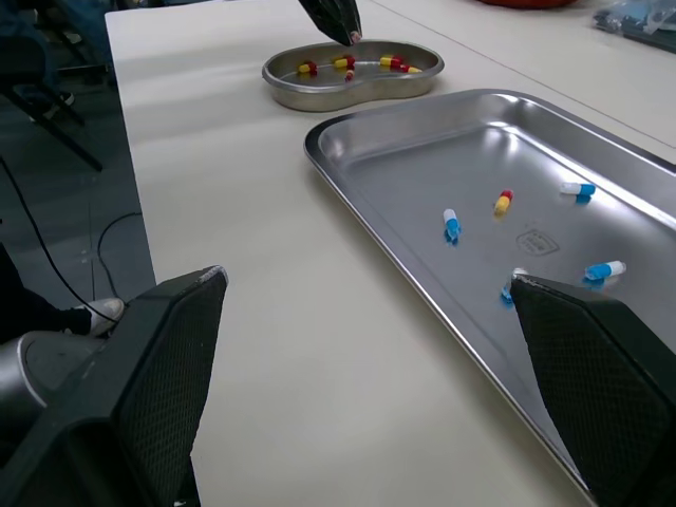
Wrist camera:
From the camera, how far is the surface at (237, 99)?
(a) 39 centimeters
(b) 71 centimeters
(a)

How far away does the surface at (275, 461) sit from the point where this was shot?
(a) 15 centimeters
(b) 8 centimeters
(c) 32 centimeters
(a)

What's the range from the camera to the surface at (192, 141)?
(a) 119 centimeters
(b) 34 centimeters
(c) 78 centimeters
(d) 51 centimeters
(b)

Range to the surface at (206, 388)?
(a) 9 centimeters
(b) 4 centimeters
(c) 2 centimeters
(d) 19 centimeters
(a)

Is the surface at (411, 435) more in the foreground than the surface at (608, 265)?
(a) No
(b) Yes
(b)

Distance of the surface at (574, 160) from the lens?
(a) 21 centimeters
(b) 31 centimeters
(b)

